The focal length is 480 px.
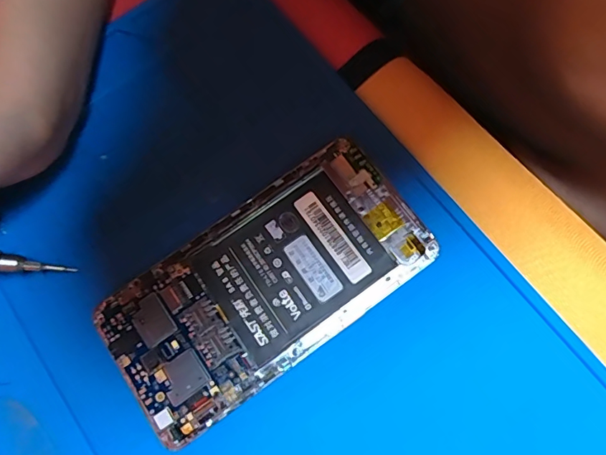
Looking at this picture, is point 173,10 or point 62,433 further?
point 173,10

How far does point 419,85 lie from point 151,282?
0.161 meters

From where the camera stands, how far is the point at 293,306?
208 mm

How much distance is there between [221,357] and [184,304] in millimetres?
28

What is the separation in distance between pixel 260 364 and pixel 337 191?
83 mm

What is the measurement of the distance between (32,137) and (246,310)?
0.113 metres

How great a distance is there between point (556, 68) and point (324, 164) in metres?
0.156

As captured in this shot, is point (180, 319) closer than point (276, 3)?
Yes

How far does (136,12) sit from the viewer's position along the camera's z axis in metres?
0.251

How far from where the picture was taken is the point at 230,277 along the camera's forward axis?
212 mm

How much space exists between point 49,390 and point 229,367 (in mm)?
80

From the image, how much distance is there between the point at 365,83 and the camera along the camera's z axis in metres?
0.238

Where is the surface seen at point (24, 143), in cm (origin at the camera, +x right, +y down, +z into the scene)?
(-11.2, -3.4, 19.1)

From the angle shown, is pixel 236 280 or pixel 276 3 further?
pixel 276 3

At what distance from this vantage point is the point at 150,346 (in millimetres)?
203

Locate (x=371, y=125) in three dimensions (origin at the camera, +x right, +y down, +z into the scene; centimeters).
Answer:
(3.4, -5.1, 23.5)

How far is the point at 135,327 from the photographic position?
20.5cm

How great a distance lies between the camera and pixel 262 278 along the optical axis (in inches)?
8.32

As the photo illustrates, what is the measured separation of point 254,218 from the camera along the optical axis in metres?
0.217

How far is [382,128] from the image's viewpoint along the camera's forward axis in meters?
0.235

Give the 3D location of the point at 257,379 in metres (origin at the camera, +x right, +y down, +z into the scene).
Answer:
(-0.019, 0.062, 0.199)
